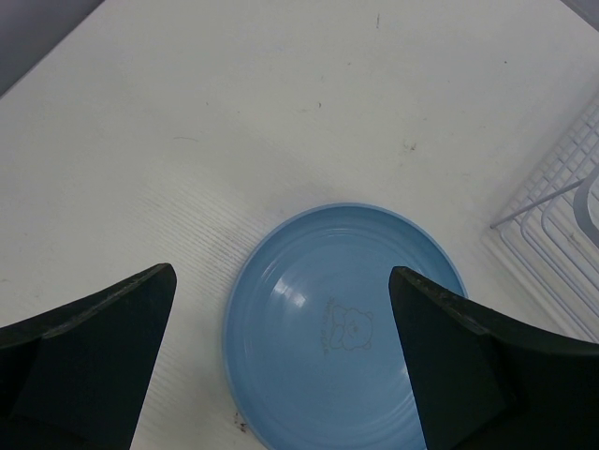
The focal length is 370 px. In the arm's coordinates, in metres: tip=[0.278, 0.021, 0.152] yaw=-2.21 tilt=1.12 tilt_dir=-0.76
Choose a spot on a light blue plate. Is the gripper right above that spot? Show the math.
Light blue plate: at (337, 328)
Where the gripper would land: (245, 291)
Error right in the image ≈ 0.074 m
Error up in the image ≈ -0.027 m
Image right, in the arm's axes = (cos(yaw), sin(yaw)) = (cos(-2.21), sin(-2.21)) = (-0.597, -0.803)
Image up, in the arm's axes = (-sin(yaw), cos(yaw)) = (0.803, -0.597)
Move = error right × image right + error up × image up = 0.074 × (-0.597, -0.803) + (-0.027) × (0.803, -0.597) = (-0.066, -0.043) m
Target = tip + move = (0.278, 0.021) + (-0.066, -0.043) = (0.212, -0.022) m
Length of the move = √((-0.066)² + (-0.043)²) = 0.079 m
Lined up (within 0.02 m)? 0.079 ≥ 0.02, so no
